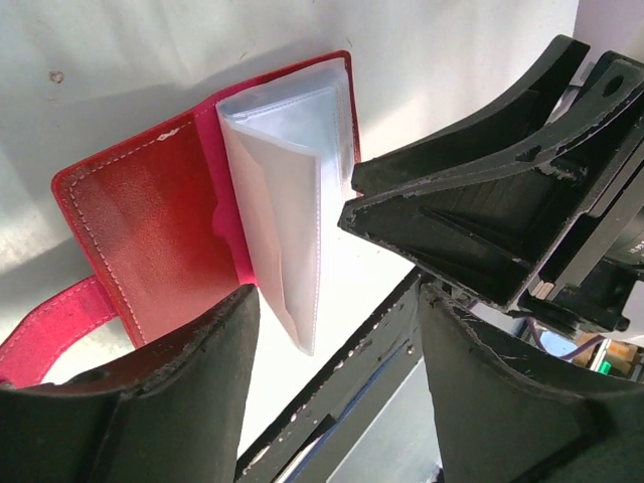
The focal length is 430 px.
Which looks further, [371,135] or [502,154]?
[371,135]

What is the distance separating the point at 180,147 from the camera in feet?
0.568

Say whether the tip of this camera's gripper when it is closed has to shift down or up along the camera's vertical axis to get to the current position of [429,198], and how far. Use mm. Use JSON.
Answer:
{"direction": "up", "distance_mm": 36}

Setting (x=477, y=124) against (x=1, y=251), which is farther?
(x=477, y=124)

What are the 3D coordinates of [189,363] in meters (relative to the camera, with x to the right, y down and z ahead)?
(-0.025, 0.023, 0.083)

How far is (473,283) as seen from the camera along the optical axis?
7.23 inches

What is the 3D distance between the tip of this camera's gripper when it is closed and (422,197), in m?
0.058

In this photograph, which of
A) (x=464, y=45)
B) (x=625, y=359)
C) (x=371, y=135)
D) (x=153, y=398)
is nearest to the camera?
(x=153, y=398)

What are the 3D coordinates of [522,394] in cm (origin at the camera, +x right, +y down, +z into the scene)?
(3.0, 2.3, 6.2)

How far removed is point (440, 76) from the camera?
30.9 cm

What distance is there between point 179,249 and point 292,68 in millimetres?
99

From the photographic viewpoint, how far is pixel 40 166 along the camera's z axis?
0.484ft

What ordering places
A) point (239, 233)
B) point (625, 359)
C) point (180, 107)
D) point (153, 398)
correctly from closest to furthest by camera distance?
point (153, 398) < point (180, 107) < point (239, 233) < point (625, 359)

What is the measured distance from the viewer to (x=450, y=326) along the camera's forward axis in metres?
0.103

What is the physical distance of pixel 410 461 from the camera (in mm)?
575

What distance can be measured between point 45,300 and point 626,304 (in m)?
0.412

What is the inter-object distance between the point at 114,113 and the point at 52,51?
26mm

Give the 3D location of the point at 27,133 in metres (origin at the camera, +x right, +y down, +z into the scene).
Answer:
(-0.094, -0.035, 0.142)

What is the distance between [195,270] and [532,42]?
397 millimetres

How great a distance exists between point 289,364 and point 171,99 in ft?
0.624

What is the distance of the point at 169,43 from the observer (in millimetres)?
164

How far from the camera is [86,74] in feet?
0.485

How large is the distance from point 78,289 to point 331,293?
0.170 metres

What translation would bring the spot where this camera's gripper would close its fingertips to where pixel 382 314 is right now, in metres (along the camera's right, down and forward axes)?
(0.047, 0.045, 0.222)

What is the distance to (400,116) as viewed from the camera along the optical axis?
291mm

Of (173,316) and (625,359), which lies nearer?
(173,316)

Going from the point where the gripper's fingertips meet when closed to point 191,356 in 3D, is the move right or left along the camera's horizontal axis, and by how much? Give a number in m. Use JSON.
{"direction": "left", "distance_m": 0.031}
